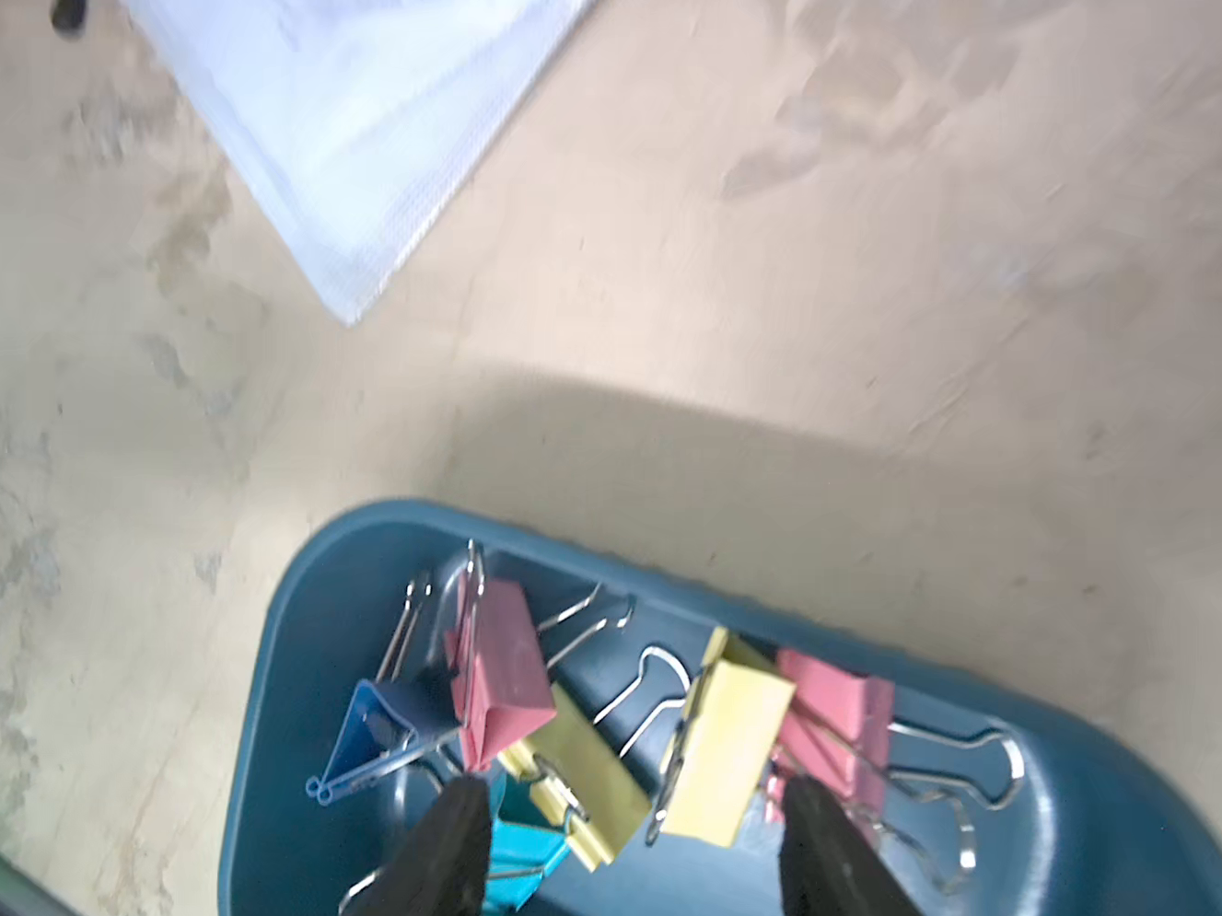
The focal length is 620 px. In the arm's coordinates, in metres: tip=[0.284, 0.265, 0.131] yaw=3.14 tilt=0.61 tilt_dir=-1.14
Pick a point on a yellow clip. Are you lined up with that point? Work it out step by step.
Yellow clip: pixel (727, 751)
Where the gripper would land if it went straight down: (725, 679)
Gap right in the picture ≈ 0.000 m
Gap up in the picture ≈ -0.020 m
Picture right, in the arm's axes = (cos(yaw), sin(yaw)) = (cos(3.14), sin(3.14)) = (-1.000, 0.002)
Picture up, in the arm's axes = (-sin(yaw), cos(yaw)) = (-0.002, -1.000)
Move = gap right × picture right + gap up × picture up = 0.000 × (-1.000, 0.002) + (-0.020) × (-0.002, -1.000) = (0.000, 0.020) m
New position = tip + move = (0.284, 0.265) + (0.000, 0.020) = (0.284, 0.285) m
Length of the move = √(0.000² + 0.020²) = 0.02000 m
Lined up (within 0.02 m)? 0.02000 ≥ 0.02, so no
